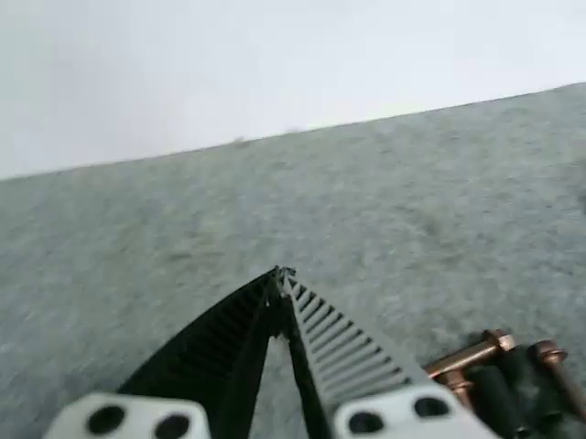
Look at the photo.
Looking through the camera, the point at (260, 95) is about 45.2cm away.
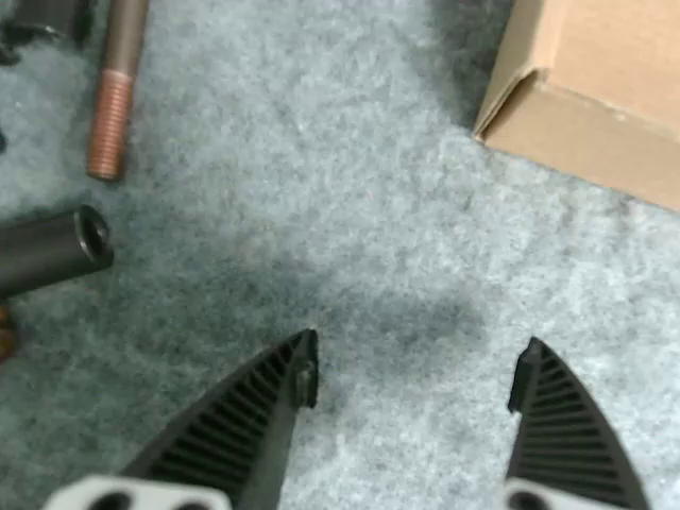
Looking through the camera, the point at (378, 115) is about 14.7cm away.
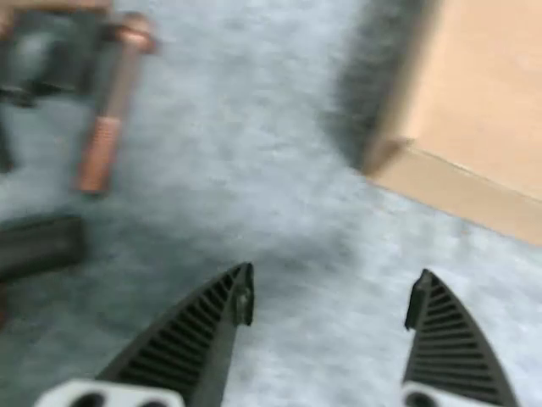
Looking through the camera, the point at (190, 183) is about 15.5cm away.
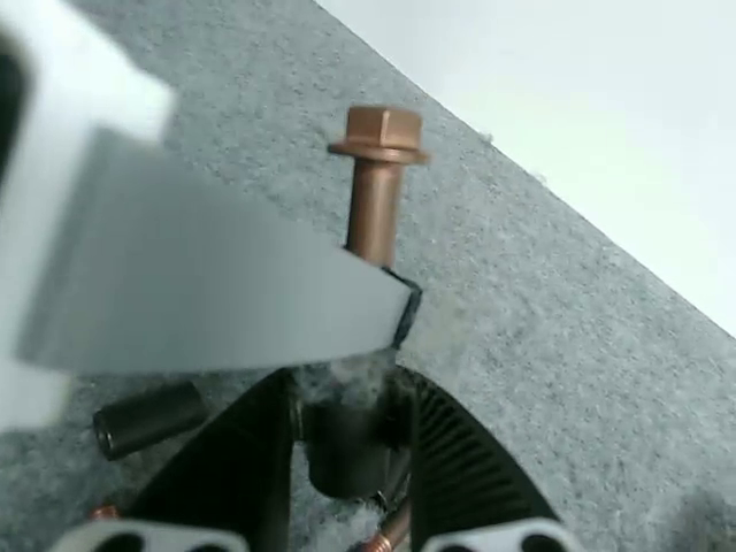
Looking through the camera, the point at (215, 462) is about 8.7cm away.
